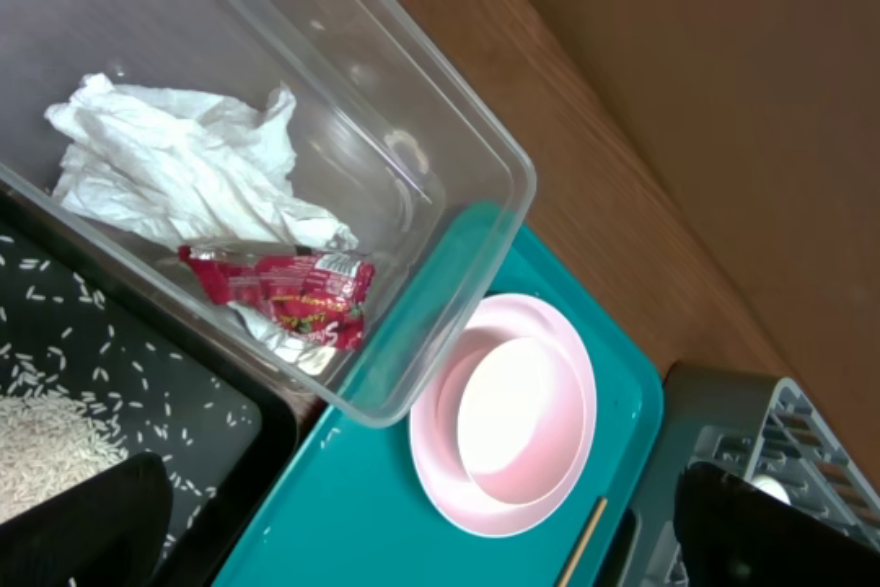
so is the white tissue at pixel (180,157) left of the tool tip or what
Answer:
yes
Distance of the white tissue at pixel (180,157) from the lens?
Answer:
27.0 cm
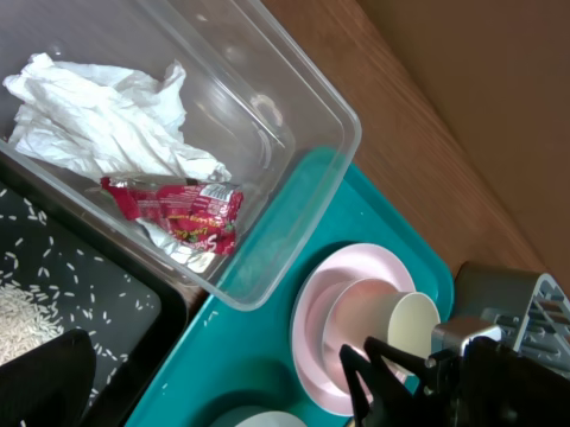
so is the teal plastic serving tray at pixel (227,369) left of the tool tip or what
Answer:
yes
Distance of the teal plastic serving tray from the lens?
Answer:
36.1 cm
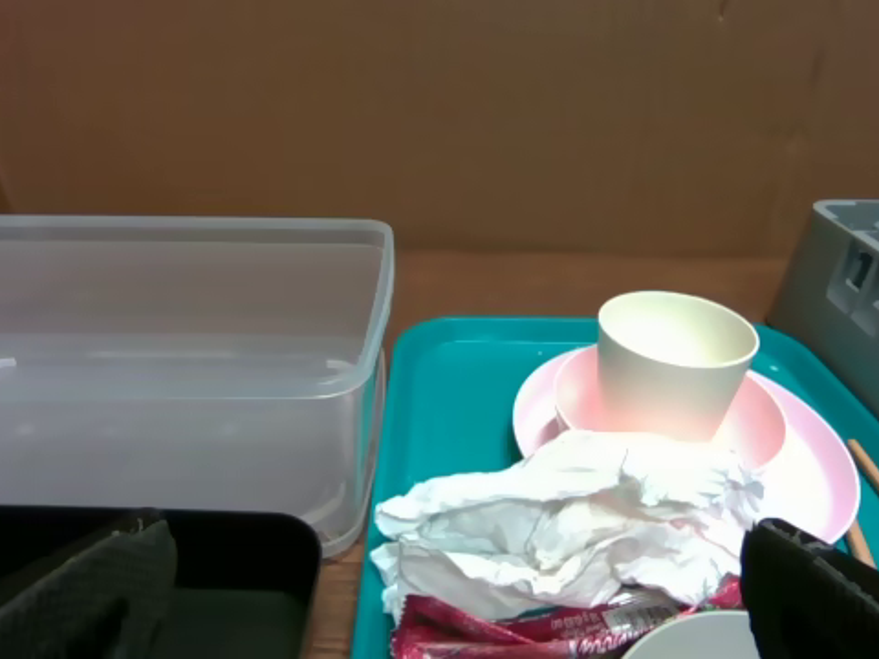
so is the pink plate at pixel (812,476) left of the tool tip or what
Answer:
no
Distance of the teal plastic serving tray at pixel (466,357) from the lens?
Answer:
43.9 cm
